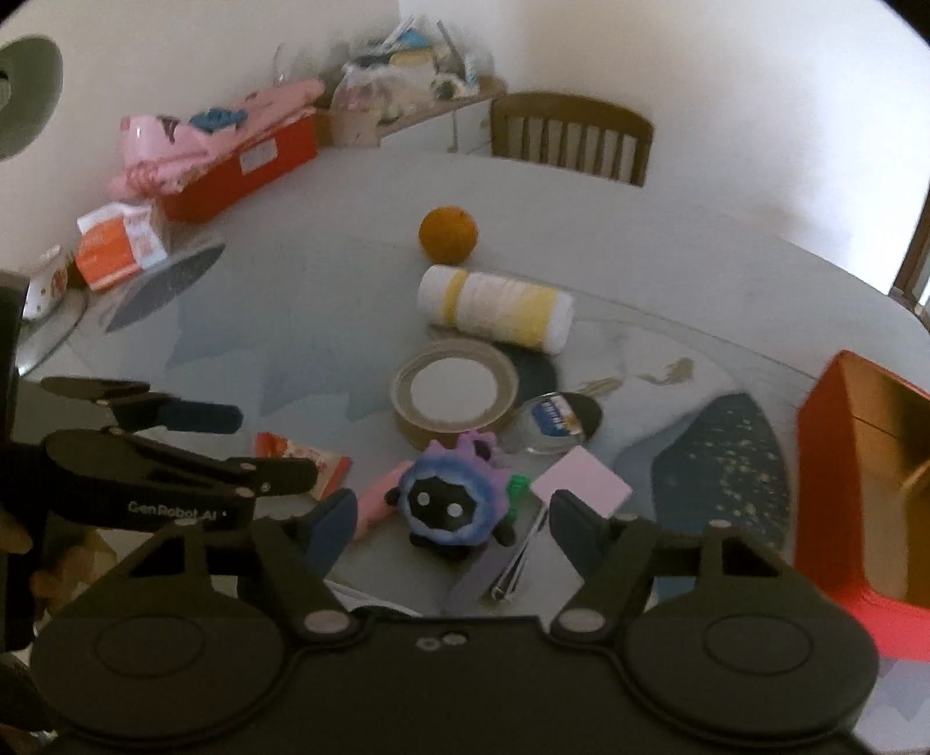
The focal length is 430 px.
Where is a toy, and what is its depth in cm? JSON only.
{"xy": [453, 502], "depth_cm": 18.4}
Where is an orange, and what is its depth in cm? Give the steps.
Location: (447, 232)
Edge pixels: (419, 235), (478, 235)
Apparent size = 478 - 419 = 59 px
Physical size ≈ 5.3 cm
Depth = focal length · physical size / apparent size = 430 · 5.3 / 59 = 38.6 cm
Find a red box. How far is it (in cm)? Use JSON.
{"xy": [272, 155], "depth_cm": 60.0}
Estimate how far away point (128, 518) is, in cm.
11.3
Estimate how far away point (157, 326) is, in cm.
37.1
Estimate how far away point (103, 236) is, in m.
0.40
